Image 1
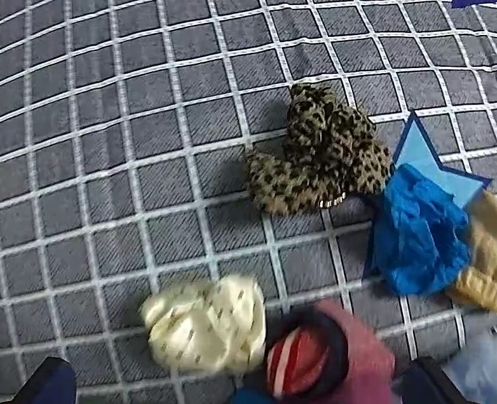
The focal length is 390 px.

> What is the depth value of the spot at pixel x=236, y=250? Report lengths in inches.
Approx. 11.5 in
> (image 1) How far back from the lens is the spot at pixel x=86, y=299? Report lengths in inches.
Approx. 11.5 in
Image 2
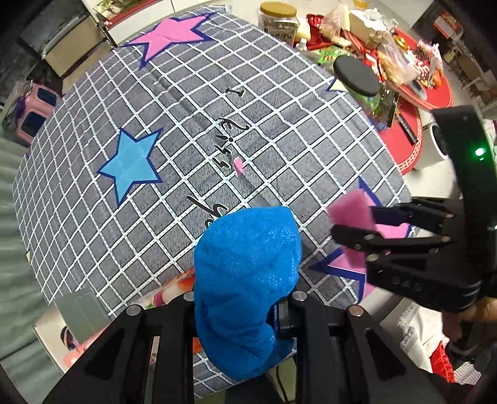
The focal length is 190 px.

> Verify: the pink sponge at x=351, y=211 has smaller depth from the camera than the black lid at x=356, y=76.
Yes
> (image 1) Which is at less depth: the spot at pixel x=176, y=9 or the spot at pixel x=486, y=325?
The spot at pixel x=486, y=325
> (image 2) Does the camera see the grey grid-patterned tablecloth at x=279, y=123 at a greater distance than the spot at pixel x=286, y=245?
Yes
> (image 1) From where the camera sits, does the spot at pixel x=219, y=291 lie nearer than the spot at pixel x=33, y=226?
Yes
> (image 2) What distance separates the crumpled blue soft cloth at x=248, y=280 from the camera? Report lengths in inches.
Approx. 2.8 in
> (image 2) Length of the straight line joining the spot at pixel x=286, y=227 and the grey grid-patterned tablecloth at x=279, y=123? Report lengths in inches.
Approx. 8.4 in
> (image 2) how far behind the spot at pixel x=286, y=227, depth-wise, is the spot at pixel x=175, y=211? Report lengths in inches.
Approx. 6.1 in
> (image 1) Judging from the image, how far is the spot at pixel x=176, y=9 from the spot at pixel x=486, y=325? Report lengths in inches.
Approx. 15.4 in
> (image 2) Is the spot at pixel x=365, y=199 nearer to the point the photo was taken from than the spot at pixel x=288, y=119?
Yes
